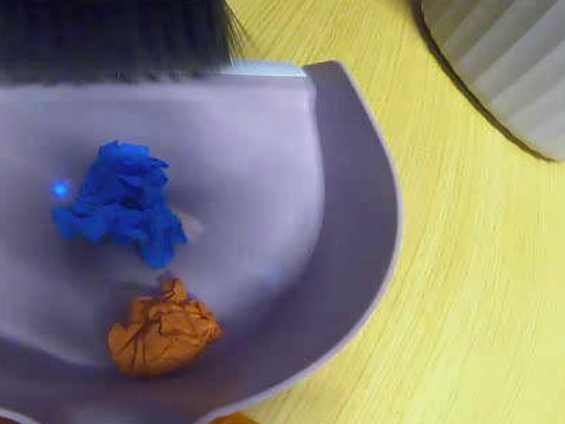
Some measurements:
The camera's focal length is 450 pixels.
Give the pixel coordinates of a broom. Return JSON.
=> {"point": [75, 4]}
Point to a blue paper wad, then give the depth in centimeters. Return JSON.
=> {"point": [119, 202], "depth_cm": 15}
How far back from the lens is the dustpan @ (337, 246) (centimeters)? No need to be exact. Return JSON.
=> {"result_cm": 16}
